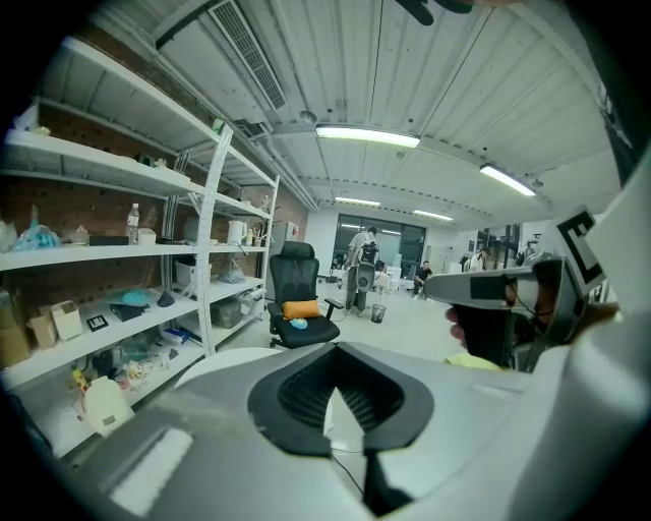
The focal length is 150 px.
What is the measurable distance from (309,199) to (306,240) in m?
1.382

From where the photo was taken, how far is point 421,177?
2535 mm

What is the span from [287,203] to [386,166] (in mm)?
2373

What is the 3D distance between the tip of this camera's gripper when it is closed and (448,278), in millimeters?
112

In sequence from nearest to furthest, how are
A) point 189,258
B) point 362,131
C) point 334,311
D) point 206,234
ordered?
point 206,234 → point 189,258 → point 362,131 → point 334,311

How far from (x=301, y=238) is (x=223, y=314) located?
3.823 m

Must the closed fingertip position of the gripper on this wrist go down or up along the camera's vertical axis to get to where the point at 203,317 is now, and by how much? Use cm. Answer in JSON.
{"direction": "down", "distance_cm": 36.2}

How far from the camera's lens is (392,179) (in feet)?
9.585

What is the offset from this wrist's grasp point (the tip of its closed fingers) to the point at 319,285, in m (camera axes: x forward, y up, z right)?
(4.302, -0.528, -0.289)

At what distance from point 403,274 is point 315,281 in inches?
166.40

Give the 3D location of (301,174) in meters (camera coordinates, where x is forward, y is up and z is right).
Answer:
(3.329, 2.172, -0.669)

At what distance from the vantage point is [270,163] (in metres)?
2.161

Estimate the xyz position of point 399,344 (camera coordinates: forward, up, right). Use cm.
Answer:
(179.0, -103.6, 91.0)

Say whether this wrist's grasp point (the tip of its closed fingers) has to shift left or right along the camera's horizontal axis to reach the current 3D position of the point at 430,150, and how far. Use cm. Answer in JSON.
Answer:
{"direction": "right", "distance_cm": 129.9}

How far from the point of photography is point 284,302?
1351 mm

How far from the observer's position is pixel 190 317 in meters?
1.294

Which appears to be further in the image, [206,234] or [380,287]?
[380,287]

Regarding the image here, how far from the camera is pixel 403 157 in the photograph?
6.869 ft

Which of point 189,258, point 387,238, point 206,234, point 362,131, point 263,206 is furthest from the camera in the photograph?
point 387,238

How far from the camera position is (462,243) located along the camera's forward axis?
4.531 metres

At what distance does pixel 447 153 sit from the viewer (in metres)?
1.471

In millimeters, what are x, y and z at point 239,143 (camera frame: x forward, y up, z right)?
(1639, 1701, -1258)

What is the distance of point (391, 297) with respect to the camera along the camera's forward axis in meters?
4.013

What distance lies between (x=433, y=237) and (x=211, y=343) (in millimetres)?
6065

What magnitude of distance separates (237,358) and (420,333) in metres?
2.516

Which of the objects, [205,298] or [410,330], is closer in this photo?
[205,298]

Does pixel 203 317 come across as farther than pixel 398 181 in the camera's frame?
No
